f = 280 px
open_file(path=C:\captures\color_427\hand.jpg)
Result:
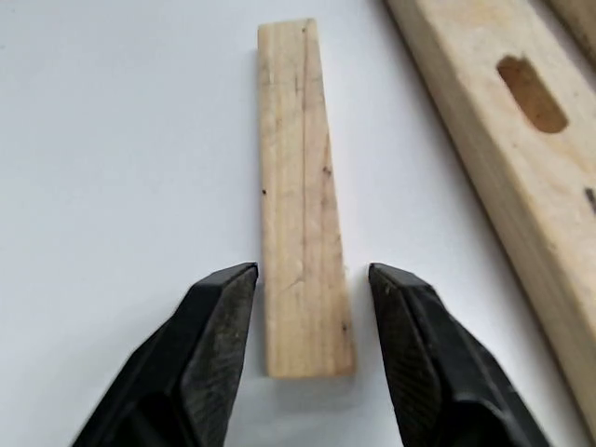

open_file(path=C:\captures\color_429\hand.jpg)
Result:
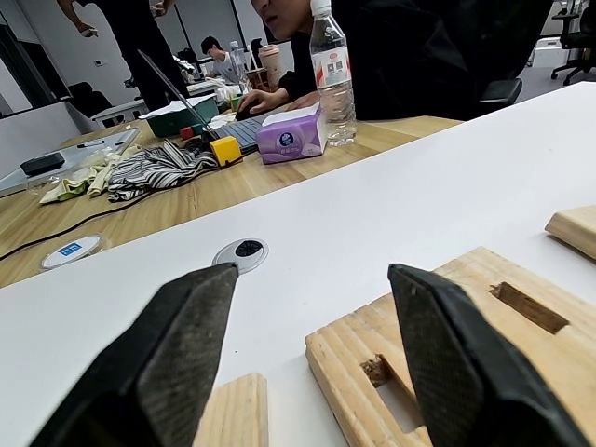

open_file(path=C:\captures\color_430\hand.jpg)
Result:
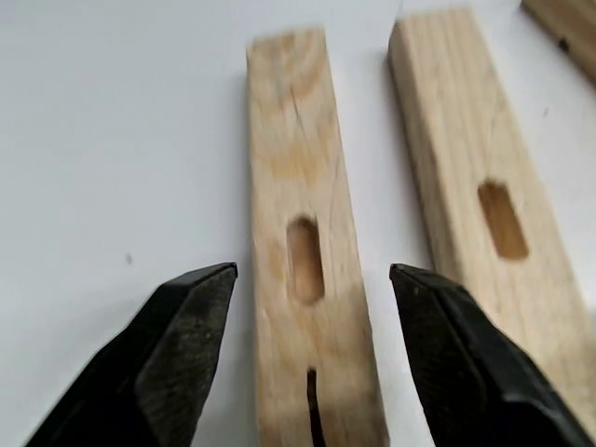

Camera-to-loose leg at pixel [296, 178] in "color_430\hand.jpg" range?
104mm

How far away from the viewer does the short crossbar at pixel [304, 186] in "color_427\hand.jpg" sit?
103mm

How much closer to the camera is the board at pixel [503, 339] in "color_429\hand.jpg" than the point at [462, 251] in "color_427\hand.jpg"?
45mm

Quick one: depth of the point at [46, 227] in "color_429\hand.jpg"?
500mm

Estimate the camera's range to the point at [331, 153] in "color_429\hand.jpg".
518mm

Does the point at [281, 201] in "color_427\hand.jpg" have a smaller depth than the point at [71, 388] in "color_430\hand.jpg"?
no

